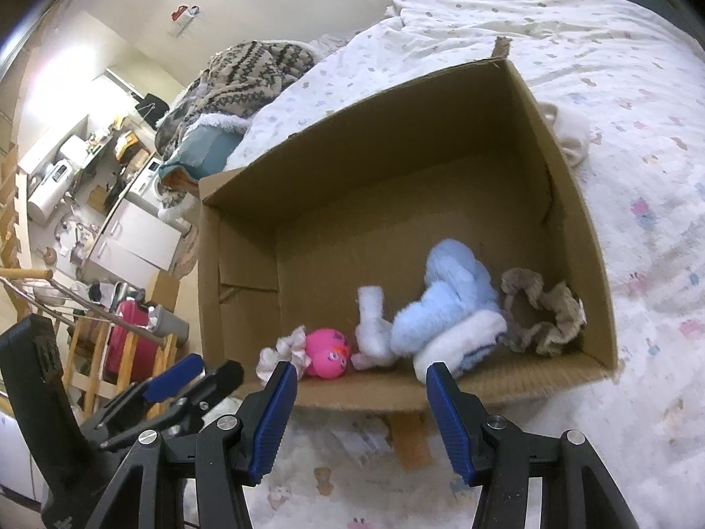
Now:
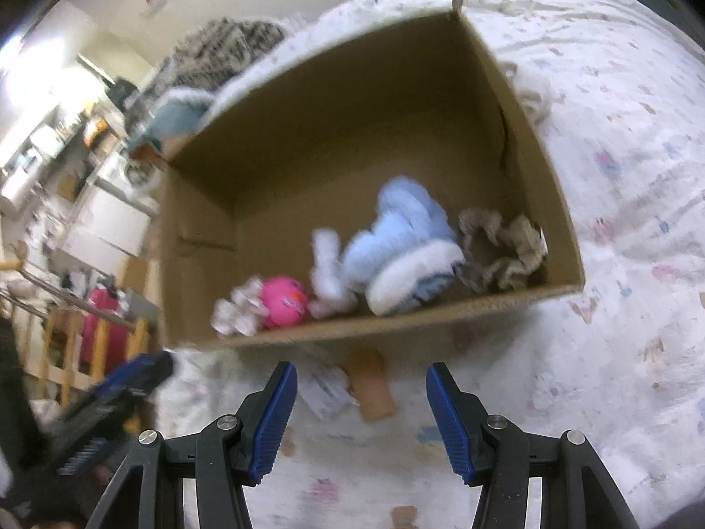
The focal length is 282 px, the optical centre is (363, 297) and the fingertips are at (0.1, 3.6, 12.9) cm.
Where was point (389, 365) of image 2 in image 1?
[428, 420]
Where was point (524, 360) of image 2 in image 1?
[554, 421]
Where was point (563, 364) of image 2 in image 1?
[589, 424]
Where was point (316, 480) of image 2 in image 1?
[351, 519]
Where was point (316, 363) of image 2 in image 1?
[358, 414]
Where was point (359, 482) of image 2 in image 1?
[392, 523]
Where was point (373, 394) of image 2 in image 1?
[410, 444]
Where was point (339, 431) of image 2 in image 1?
[377, 477]
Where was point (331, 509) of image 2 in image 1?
out of view
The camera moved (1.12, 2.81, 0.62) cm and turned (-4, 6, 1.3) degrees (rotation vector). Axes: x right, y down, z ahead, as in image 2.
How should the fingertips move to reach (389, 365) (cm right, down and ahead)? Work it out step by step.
Match in image 1: (428, 420)
Lens distortion: too large to triangulate
Estimated depth ≈ 19.5 cm
Right of the camera = (x − centre x) × depth ÷ focal length = (389 − 363) × 19.5 ÷ 282 = 1.8 cm
Down from the camera = (y − centre y) × depth ÷ focal length = (365 − 297) × 19.5 ÷ 282 = 4.7 cm
Offset = (right, down, depth) − fingertips = (1.8, 4.7, 19.5) − (0.1, 3.6, 12.9) = (1.7, 1.1, 6.6) cm
Between the fingers? no
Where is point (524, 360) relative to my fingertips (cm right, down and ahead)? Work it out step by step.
Match in image 1: (554, 421)
Lens distortion: too large to triangulate
Estimated depth ≈ 14.8 cm
Right of the camera ≈ 9.8 cm
Down from the camera ≈ 3.9 cm
Offset = (right, down, depth) − fingertips = (9.8, 3.9, 14.8) − (0.1, 3.6, 12.9) = (9.7, 0.3, 1.9) cm
Between the fingers? no
